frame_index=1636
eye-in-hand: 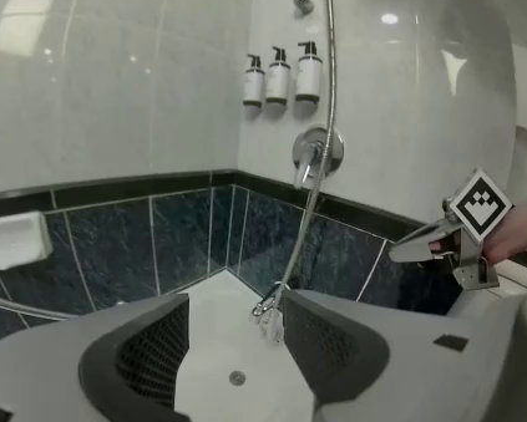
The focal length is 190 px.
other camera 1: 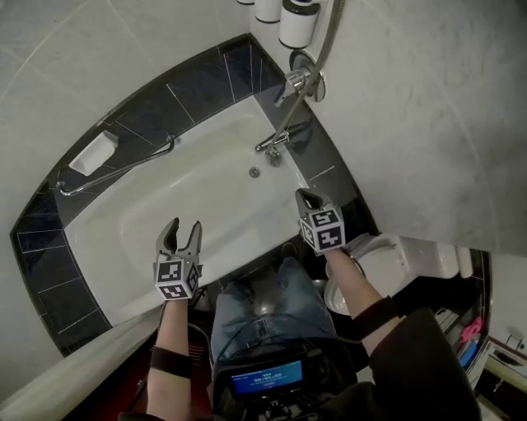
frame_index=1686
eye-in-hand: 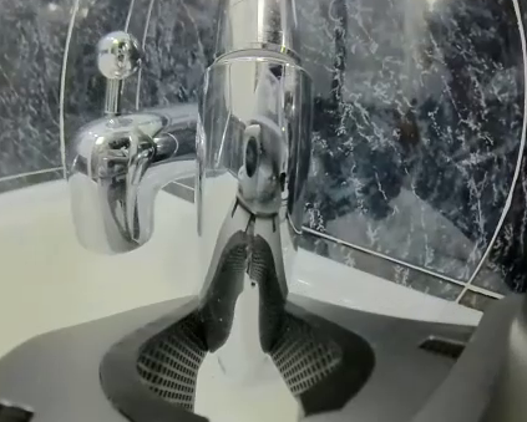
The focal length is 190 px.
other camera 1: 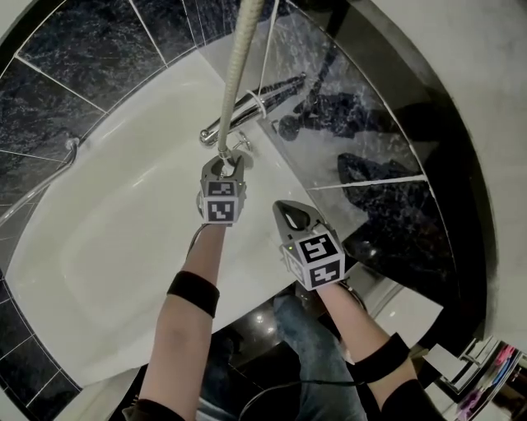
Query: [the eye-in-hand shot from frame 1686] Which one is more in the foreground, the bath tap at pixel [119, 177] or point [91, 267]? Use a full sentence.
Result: The nearer to the camera, of the bath tap at pixel [119, 177] and point [91, 267], is the bath tap at pixel [119, 177].
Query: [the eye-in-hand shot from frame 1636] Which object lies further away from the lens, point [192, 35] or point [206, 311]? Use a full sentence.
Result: Of point [192, 35] and point [206, 311], the camera is farther from point [206, 311].
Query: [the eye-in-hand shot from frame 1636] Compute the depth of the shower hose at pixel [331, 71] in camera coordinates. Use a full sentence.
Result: Looking through the camera, the shower hose at pixel [331, 71] is about 41.0 centimetres away.
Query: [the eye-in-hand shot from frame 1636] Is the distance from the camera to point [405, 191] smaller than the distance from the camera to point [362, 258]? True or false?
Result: true
